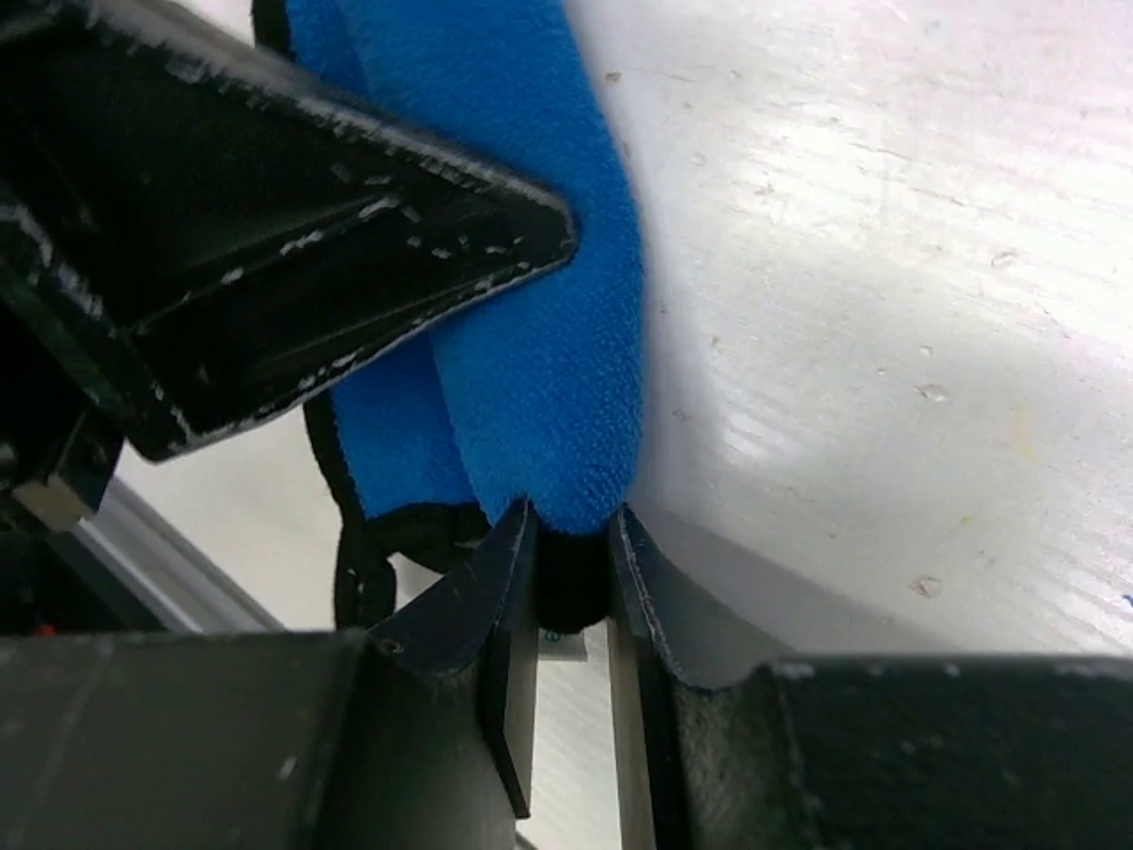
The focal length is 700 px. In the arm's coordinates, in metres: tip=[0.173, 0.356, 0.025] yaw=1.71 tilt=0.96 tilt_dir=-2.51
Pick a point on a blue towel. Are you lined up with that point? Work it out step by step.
Blue towel: at (505, 406)
Going straight down, the gripper lands at: (615, 508)
Offset right in the image ≈ -0.008 m
Offset up in the image ≈ 0.025 m
Image right, in the arm's axes = (cos(yaw), sin(yaw)) = (cos(1.71), sin(1.71)) = (-0.139, 0.990)
Image up, in the arm's axes = (-sin(yaw), cos(yaw)) = (-0.990, -0.139)
Move = offset right × image right + offset up × image up = -0.008 × (-0.139, 0.990) + 0.025 × (-0.990, -0.139) = (-0.024, -0.011) m
Goal = tip + move = (0.173, 0.356) + (-0.024, -0.011) = (0.149, 0.345) m
Distance to move = √((-0.024)² + (-0.011)²) = 0.026 m
Lined up (within 0.02 m)? 0.026 ≥ 0.02, so no
